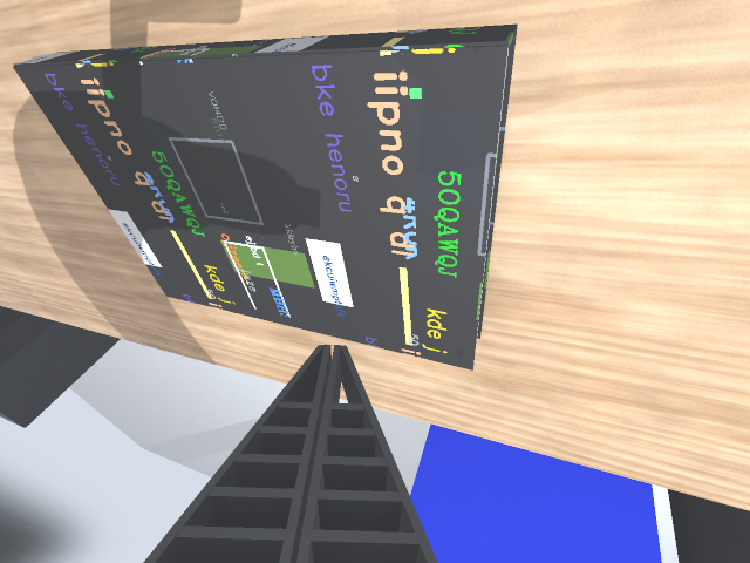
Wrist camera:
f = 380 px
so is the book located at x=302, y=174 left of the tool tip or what Yes.
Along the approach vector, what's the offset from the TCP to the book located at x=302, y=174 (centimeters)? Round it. Approx. 9 centimeters.
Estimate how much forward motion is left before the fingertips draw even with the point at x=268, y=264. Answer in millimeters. Approx. 119 millimeters.
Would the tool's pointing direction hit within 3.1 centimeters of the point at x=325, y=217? Yes.
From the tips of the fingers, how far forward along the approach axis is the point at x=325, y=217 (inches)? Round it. Approx. 4 inches.
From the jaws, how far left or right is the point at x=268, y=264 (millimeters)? Left 53 millimeters.
